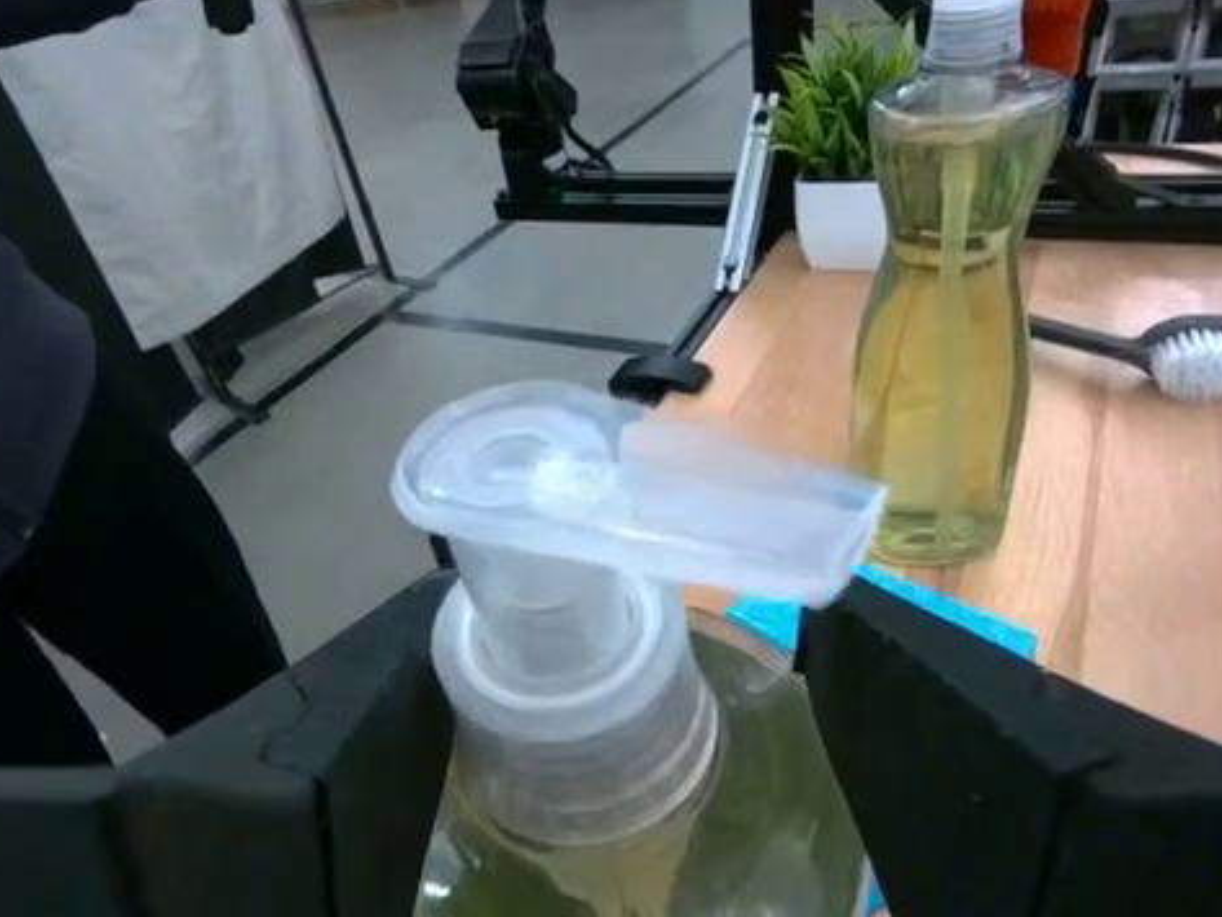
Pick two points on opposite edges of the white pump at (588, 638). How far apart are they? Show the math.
Physical size ≈ 5.4 cm
Endpoints: (523, 834), (661, 420)
Size in the image = √((661 - 523)² + (834 - 420)²) = 436 px
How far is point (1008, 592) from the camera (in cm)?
35.2
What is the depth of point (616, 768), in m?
0.097
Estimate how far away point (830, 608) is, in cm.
9.5
